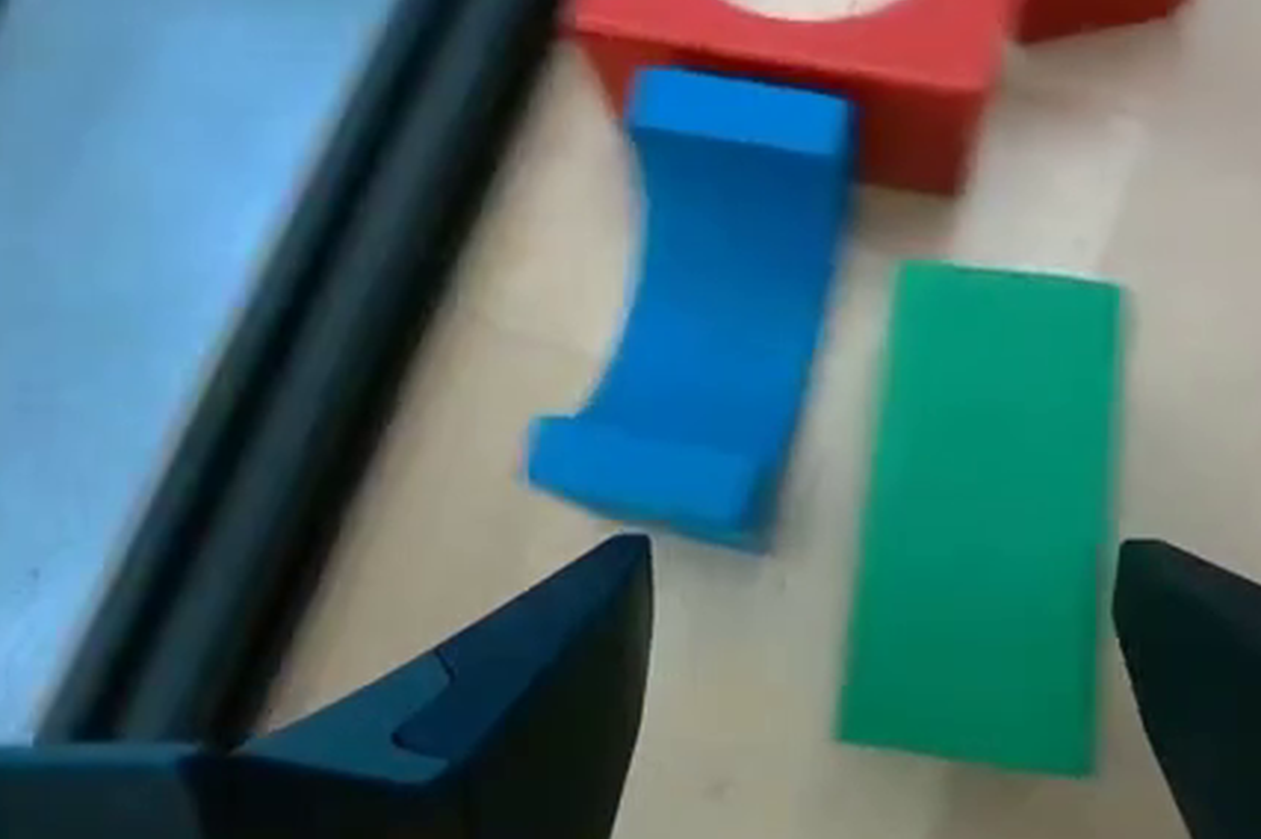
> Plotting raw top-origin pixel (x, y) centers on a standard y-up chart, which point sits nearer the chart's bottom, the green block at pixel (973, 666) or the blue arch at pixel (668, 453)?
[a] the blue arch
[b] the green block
a
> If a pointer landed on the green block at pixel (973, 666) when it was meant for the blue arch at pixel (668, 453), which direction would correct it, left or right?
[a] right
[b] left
b
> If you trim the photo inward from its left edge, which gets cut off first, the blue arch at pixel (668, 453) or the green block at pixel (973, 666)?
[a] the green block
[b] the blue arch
b
